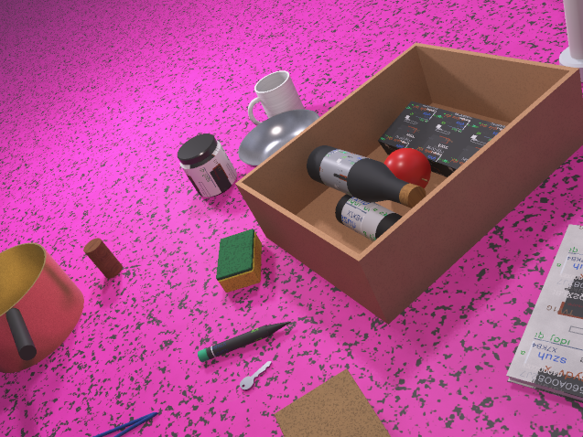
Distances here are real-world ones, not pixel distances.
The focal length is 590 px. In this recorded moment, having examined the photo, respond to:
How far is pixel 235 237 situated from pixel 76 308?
0.32m

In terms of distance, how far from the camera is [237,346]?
81.7cm

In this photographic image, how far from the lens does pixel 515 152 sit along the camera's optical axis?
778 mm

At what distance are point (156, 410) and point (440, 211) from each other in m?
0.46

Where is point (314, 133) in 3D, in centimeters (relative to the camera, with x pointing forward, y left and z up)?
(95.7, -3.7, 13.7)

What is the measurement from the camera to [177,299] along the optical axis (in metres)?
0.96

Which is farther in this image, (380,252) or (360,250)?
(360,250)

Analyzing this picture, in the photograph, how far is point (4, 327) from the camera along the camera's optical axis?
92.1 cm

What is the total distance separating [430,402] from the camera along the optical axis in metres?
0.66

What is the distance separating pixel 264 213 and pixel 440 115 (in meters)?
0.32

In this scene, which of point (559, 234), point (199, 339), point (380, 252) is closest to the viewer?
point (380, 252)

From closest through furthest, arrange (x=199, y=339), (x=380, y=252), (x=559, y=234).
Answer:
(x=380, y=252) → (x=559, y=234) → (x=199, y=339)

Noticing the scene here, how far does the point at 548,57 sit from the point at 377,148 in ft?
1.10

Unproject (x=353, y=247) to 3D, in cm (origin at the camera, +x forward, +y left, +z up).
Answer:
(88.3, -9.2, -4.3)

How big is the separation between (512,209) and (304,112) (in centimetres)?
48.5

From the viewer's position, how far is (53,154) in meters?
1.64

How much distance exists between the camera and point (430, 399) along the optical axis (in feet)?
2.17

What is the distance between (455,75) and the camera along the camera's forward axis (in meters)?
0.98

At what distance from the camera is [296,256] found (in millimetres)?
909

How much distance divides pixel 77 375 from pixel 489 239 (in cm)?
64.6

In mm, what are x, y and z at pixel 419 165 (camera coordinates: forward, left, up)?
(872, -186, 77)
